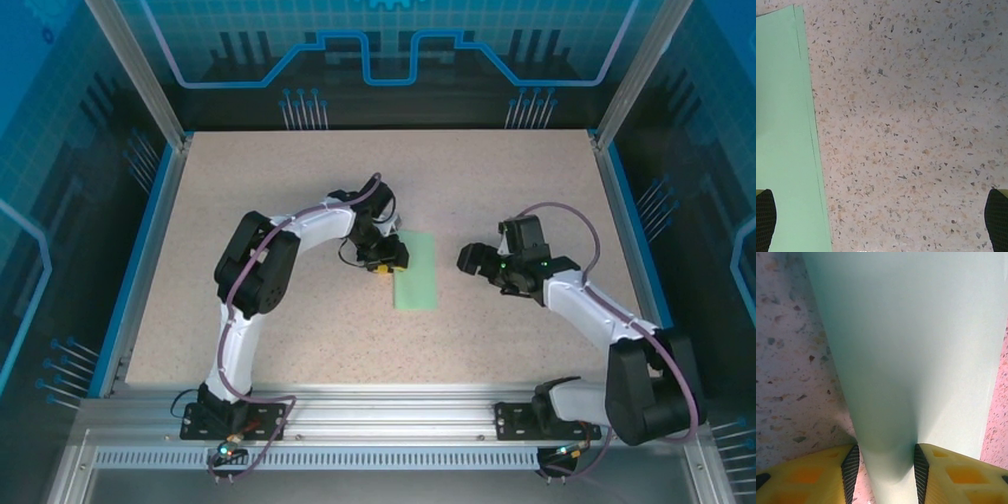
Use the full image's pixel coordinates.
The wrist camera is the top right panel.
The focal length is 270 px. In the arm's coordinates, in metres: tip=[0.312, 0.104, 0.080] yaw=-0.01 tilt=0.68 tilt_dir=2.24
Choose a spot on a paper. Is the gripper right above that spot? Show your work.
Paper: at (766, 129)
Where the gripper would land: (935, 167)
Offset right in the picture ~ -0.142 m
Offset up in the picture ~ 0.021 m
Picture right, in the arm's axes = (cos(yaw), sin(yaw)) = (cos(-0.01), sin(-0.01)) = (1.000, -0.010)
Picture up, in the arm's axes = (-sin(yaw), cos(yaw)) = (0.010, 1.000)
Move = offset right * picture right + offset up * picture up = -0.142 * (1.000, -0.010) + 0.021 * (0.010, 1.000) = (-0.142, 0.022) m
Target = tip + move = (0.312, 0.104) + (-0.142, 0.022) = (0.170, 0.126) m
Distance to move = sqrt((-0.142)**2 + 0.022**2) = 0.144 m
Lined up (within 0.02 m)? 0.144 >= 0.02, so no
